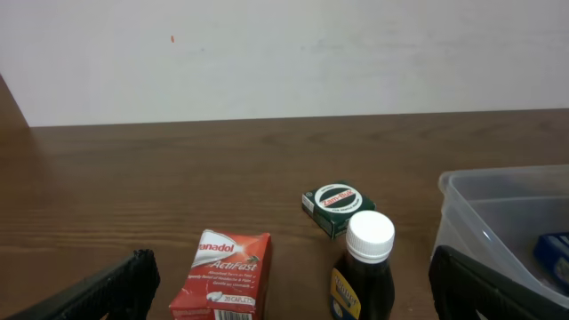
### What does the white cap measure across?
28 mm

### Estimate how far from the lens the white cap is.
182 mm

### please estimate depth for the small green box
344 mm

